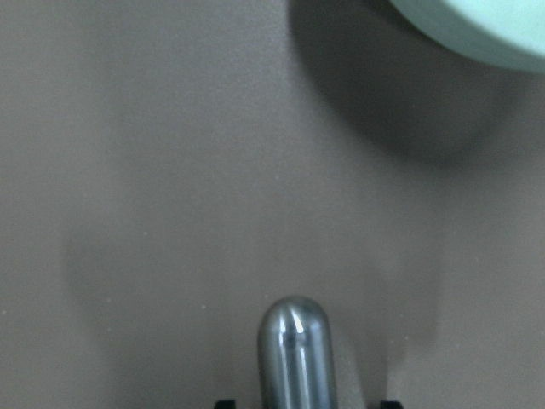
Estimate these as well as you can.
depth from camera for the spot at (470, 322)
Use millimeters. 155
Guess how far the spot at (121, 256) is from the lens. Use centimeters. 15.0
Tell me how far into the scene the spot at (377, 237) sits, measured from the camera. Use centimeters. 15.1
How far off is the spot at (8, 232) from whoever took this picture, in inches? 5.8
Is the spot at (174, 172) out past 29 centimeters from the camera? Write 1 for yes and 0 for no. 0
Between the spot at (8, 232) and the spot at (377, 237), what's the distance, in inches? 5.5
